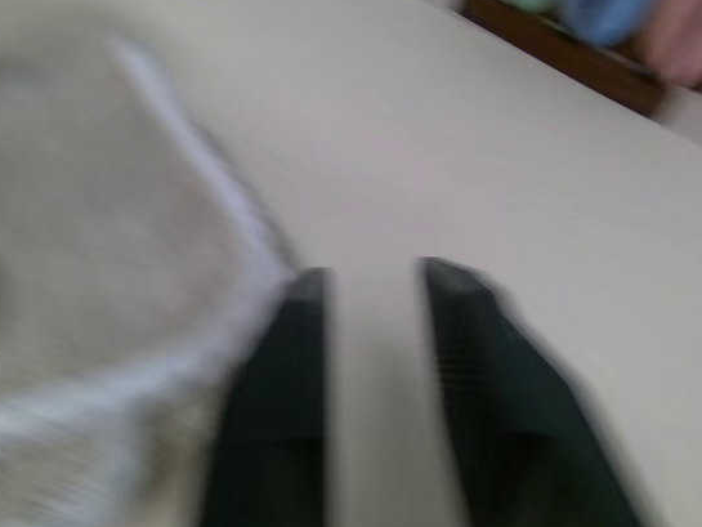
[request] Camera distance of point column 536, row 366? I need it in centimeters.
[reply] 6.9 cm
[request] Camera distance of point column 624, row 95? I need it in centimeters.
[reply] 36.8 cm
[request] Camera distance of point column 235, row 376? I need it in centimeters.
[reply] 6.7 cm
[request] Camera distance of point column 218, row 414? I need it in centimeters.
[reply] 6.3 cm
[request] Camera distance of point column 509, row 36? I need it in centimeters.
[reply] 41.5 cm
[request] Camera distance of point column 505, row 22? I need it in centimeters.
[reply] 41.5 cm
